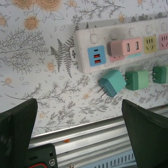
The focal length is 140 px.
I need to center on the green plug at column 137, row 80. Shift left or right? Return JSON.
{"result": "right"}
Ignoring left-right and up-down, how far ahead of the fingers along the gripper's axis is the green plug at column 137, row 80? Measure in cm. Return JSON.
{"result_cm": 11.8}
